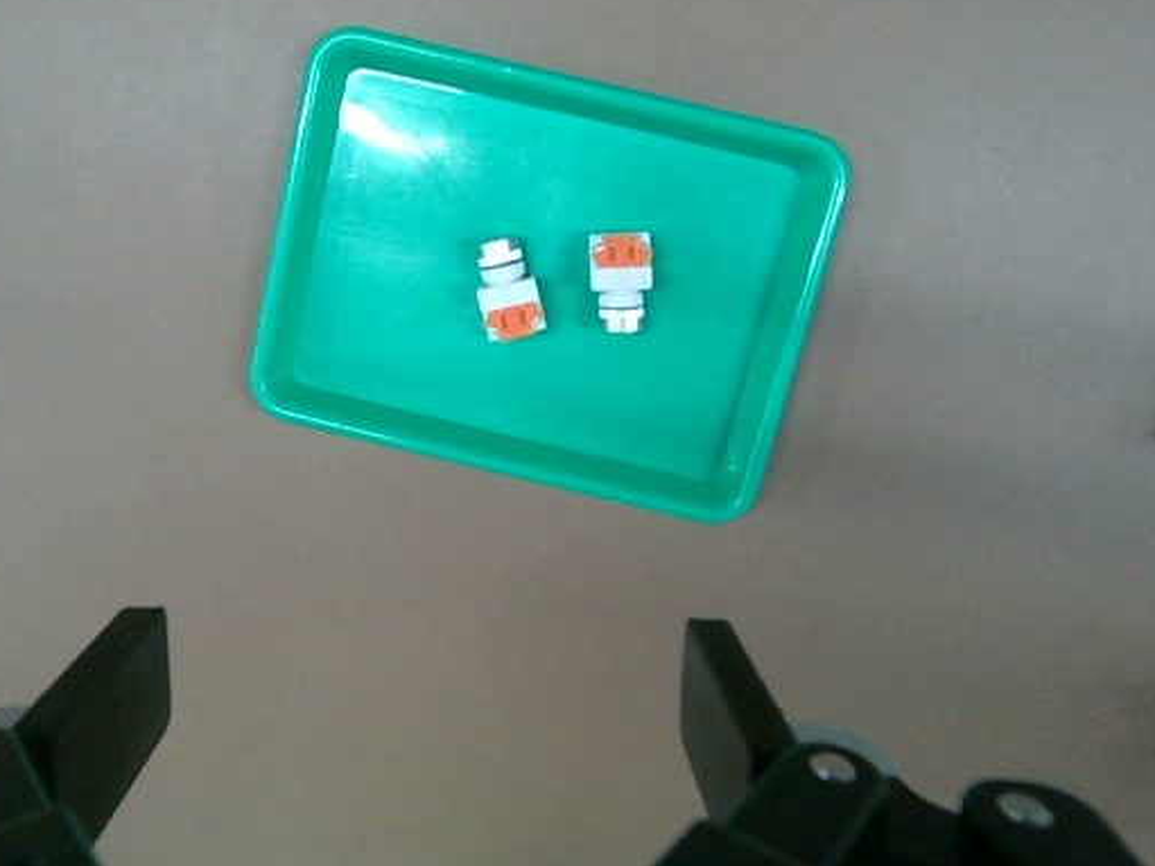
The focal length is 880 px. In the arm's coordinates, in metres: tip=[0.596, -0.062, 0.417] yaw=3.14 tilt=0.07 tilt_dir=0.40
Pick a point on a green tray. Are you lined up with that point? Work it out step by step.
Green tray: pixel (385, 238)
Where the gripper would land: (505, 358)
Error right in the picture ≈ -0.078 m
Error up in the picture ≈ 0.081 m
Picture right, in the arm's axes = (cos(yaw), sin(yaw)) = (cos(3.14), sin(3.14)) = (-1.000, 0.002)
Picture up, in the arm's axes = (-sin(yaw), cos(yaw)) = (-0.002, -1.000)
Move = error right × picture right + error up × picture up = -0.078 × (-1.000, 0.002) + 0.081 × (-0.002, -1.000) = (0.078, -0.081) m
Goal = tip + move = (0.596, -0.062) + (0.078, -0.081) = (0.674, -0.143) m
Distance to move = √(0.078² + (-0.081)²) = 0.112 m
Lined up (within 0.02 m)? 0.112 ≥ 0.02, so no
